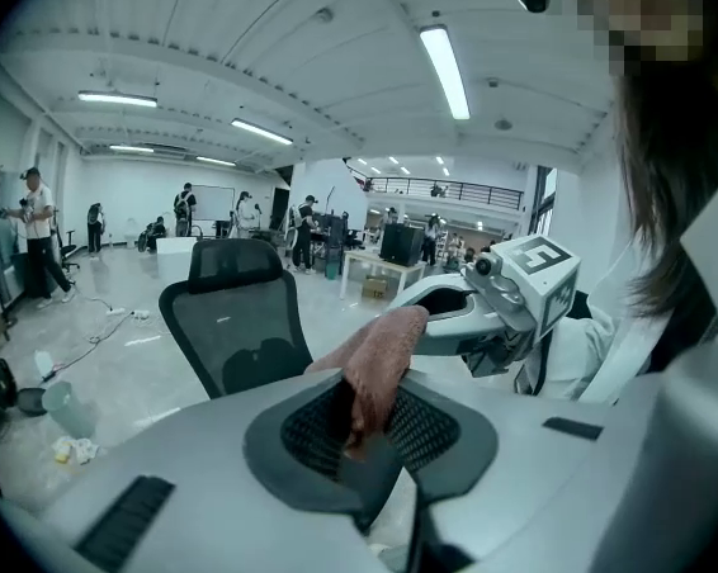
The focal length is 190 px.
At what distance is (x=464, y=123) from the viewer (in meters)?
2.139

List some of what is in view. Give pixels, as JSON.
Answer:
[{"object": "cloth", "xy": [379, 355]}]

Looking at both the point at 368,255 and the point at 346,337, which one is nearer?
the point at 346,337

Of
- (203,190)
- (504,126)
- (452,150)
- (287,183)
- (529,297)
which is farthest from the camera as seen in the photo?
(287,183)

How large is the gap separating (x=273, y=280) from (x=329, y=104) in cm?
319.8

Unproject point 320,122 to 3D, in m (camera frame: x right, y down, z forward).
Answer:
(-0.696, -2.813, 2.636)

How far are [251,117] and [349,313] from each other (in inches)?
159.86

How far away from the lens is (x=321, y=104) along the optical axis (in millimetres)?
2283

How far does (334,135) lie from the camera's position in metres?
3.120

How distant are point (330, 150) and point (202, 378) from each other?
4868mm

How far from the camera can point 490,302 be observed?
15.5 centimetres

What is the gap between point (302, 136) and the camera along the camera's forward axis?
343.8 centimetres

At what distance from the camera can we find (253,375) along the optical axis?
64.2cm

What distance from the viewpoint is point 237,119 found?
2.254m

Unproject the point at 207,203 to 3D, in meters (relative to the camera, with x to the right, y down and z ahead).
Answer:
(-3.917, -2.079, 3.974)

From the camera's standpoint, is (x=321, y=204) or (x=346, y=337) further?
(x=321, y=204)

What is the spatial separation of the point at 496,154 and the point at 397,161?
257.2 cm

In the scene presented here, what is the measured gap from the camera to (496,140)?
7.432ft
